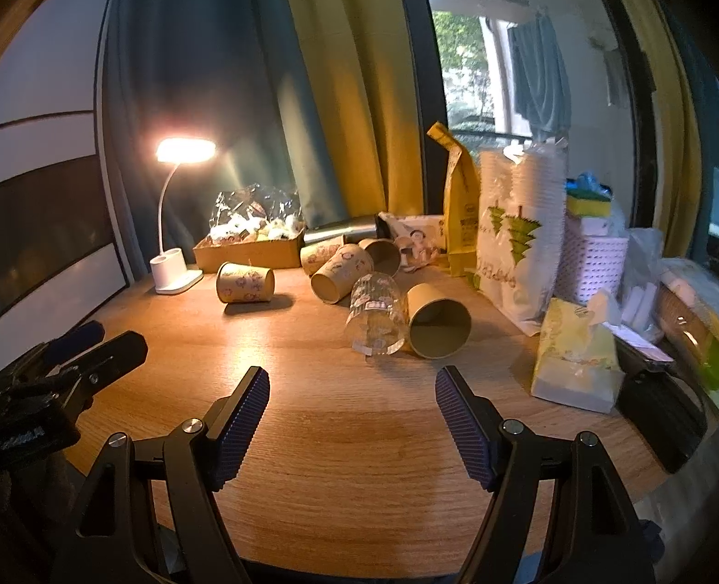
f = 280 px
Q1. Estimate depth: the white basket seen at (591,264).
A1. The depth is 27 cm.

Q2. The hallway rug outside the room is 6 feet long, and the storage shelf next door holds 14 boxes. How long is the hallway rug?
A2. 6 feet

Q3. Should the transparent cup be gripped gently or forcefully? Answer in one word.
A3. Gently

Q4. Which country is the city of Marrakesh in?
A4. Morocco

Q5. What's the spatial distance between the yellow bag seen at (458,214) and the lit white desk lamp seen at (175,269)?
A5. About 58 cm.

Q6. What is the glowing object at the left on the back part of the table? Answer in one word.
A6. Lamp

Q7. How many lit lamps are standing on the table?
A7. Just one

